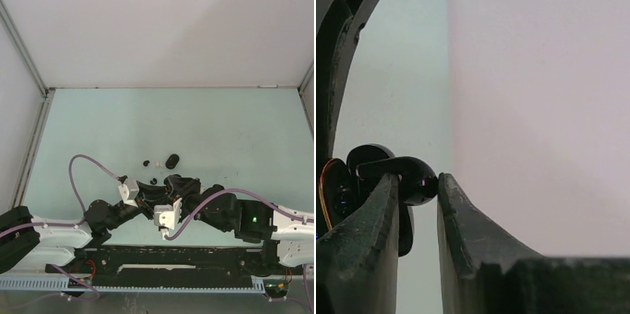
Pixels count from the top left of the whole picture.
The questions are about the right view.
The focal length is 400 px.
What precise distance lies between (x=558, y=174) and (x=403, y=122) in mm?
296

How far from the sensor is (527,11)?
743 mm

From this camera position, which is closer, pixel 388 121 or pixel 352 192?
pixel 352 192

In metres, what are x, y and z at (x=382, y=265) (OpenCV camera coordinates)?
(-0.018, 0.022, 0.079)

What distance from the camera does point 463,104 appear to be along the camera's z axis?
0.79 meters

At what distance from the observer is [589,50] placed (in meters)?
0.71

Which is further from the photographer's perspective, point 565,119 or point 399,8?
point 565,119

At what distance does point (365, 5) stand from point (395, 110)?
0.48 meters

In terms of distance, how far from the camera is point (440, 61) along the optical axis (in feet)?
2.47

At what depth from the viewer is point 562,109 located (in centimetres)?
72.8

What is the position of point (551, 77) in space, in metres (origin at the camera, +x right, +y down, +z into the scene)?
(0.139, -0.144, 0.731)

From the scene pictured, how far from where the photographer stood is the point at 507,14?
2.475 ft

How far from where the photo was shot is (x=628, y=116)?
2.271 feet

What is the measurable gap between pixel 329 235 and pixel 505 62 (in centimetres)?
70.6

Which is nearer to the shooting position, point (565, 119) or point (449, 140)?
point (565, 119)

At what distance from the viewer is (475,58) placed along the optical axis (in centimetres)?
78.0

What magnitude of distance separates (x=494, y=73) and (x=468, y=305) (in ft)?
2.43
